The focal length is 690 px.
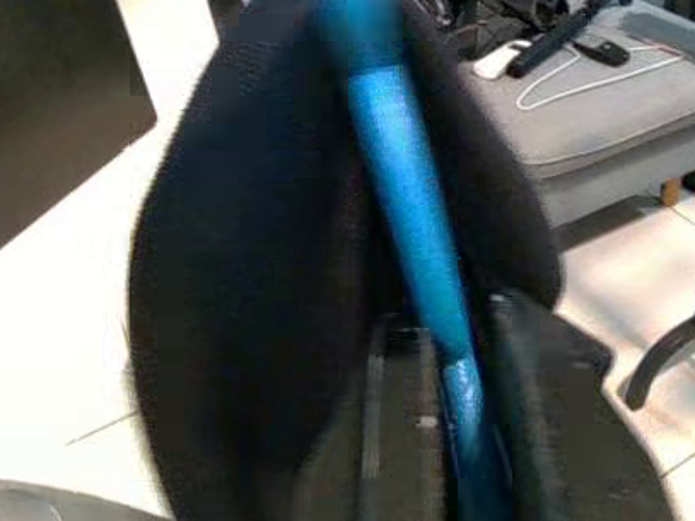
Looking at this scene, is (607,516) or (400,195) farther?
(400,195)

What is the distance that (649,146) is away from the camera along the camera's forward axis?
0.97 meters

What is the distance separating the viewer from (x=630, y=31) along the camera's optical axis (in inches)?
40.84

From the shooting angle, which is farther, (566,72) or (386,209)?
(566,72)

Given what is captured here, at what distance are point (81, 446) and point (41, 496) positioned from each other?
685 millimetres

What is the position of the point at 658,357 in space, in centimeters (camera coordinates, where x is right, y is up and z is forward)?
(44.7, -14.1, 96.9)

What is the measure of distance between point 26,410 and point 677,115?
103.8 cm

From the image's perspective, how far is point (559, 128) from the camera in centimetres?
91.9

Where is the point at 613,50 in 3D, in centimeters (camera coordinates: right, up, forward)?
(39.8, 31.4, 99.2)

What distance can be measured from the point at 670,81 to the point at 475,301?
100.9cm

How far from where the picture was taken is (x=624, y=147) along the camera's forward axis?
0.94 meters

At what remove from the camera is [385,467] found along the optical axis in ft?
0.23

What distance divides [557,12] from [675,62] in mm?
199

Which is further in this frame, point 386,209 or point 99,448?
point 99,448

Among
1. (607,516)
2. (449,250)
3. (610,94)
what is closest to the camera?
(607,516)

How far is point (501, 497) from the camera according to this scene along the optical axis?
84 millimetres

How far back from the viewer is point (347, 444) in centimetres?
7.5

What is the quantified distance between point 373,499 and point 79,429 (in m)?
1.06

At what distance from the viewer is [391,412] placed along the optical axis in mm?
77

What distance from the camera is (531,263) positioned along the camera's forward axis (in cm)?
11.1

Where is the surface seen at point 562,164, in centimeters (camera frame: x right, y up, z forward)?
(29.0, 12.9, 90.9)

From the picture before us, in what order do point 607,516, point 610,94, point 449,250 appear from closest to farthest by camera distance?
point 607,516 → point 449,250 → point 610,94

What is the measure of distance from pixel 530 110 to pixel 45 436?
82.7 centimetres
